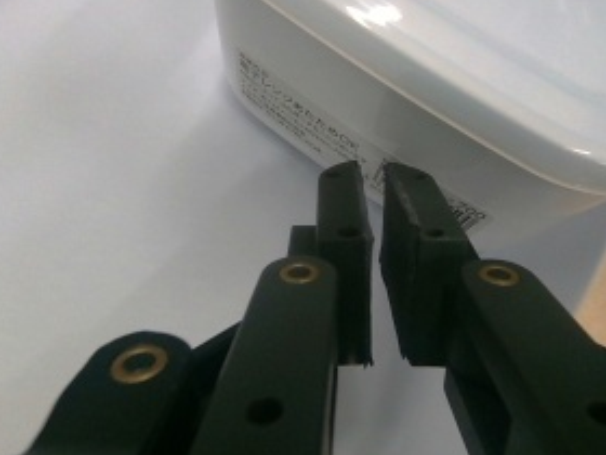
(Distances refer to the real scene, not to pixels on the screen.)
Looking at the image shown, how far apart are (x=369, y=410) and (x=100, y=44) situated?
12.9cm

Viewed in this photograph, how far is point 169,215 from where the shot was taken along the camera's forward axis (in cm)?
12.7

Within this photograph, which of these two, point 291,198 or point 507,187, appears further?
point 291,198

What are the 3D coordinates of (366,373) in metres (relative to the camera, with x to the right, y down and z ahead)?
(0.016, 0.036, 0.117)

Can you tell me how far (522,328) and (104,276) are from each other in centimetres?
9.8

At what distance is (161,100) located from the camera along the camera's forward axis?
139 mm

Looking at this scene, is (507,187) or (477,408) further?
(507,187)

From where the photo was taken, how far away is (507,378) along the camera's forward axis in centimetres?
5.6

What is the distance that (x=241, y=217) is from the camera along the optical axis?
0.128 metres

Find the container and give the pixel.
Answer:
(531, 53)

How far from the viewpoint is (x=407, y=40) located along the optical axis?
7.0 centimetres

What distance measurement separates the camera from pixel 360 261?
8.2 centimetres

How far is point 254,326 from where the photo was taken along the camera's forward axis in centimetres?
6.4

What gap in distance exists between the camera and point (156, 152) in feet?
0.436

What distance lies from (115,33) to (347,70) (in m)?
0.091

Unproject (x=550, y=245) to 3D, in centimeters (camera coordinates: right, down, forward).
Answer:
(7.5, 0.6, 13.6)

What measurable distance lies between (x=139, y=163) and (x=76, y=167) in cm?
1.6

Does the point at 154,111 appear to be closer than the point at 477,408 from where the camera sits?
No
